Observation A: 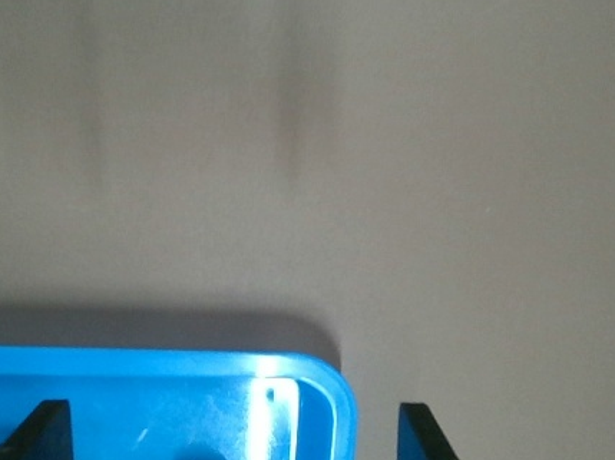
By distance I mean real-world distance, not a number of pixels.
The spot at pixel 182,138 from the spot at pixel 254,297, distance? 91 millimeters.
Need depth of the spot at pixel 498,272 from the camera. 314 millimeters.
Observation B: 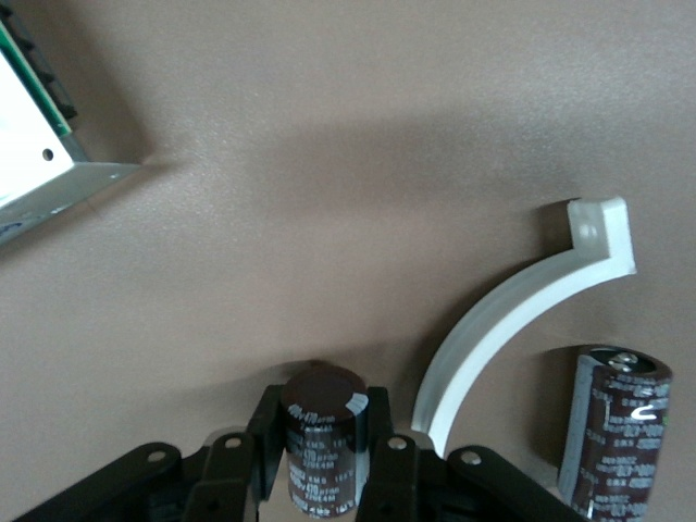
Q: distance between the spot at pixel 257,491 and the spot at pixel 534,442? 123 millimeters.
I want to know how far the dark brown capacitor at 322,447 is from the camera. 132 millimeters.
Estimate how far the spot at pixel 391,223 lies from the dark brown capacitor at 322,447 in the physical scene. 80 millimeters.
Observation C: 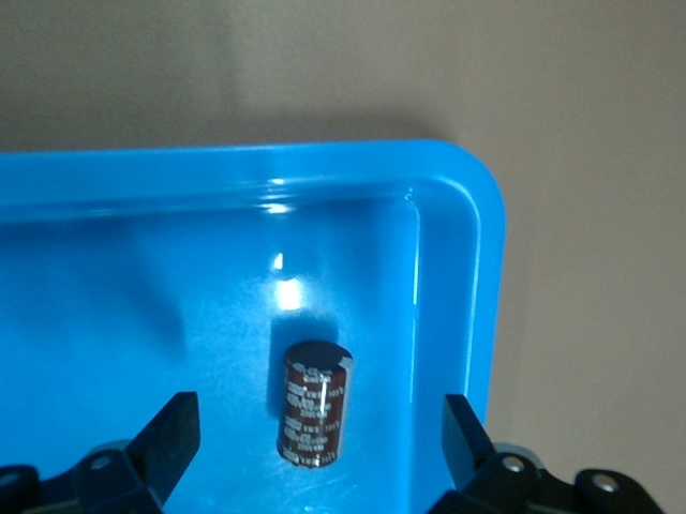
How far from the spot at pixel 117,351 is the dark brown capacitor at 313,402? 81 millimeters.
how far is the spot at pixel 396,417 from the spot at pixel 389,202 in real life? 113 millimeters.
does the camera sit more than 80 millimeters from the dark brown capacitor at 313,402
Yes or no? Yes.
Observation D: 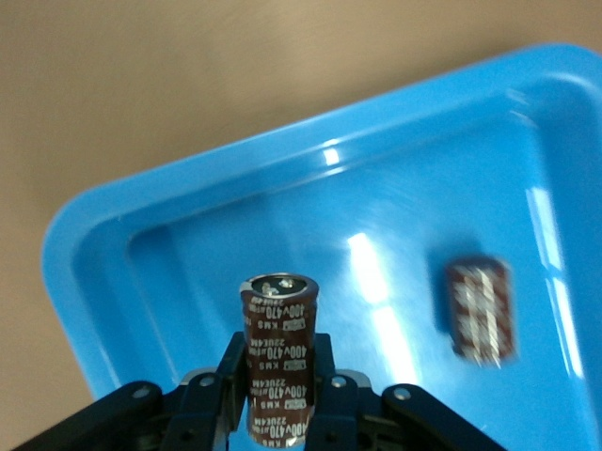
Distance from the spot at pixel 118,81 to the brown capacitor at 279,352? 148 millimeters.
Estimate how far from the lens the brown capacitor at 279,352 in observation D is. 127 millimeters.
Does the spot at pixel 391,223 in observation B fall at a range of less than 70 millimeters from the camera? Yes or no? No.
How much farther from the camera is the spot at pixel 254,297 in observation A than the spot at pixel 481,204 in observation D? 106 millimeters.
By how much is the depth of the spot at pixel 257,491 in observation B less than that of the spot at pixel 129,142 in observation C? 31 millimeters.
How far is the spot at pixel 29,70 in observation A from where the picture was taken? 256 millimeters.
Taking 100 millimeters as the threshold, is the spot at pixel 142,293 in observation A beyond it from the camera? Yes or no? Yes.
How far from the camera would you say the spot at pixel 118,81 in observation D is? 174 millimeters.
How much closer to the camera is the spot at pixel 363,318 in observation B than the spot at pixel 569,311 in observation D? 36 millimeters.
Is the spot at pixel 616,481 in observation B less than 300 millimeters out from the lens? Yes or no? Yes.
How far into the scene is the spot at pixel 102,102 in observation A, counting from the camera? 264 millimeters.
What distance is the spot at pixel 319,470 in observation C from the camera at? 213 millimeters.
